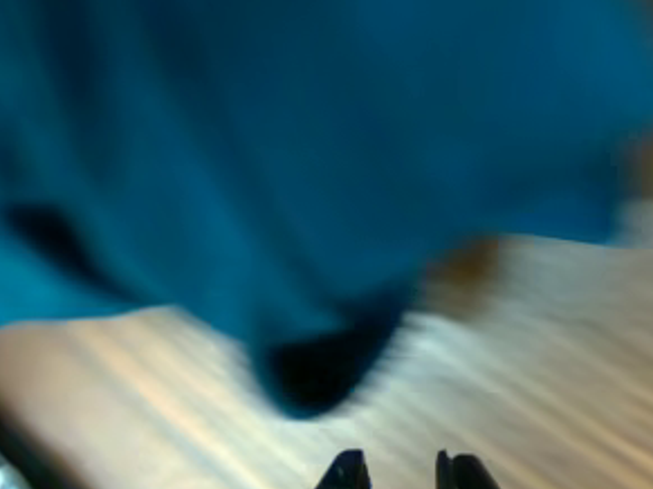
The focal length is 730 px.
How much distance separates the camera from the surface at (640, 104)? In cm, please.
About 10.1cm
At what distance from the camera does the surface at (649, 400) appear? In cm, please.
About 14.2cm
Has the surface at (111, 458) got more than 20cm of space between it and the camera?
Yes
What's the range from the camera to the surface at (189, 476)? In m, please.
About 0.284m
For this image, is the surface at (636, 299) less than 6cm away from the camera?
No
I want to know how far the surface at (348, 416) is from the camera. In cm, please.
About 20.7cm
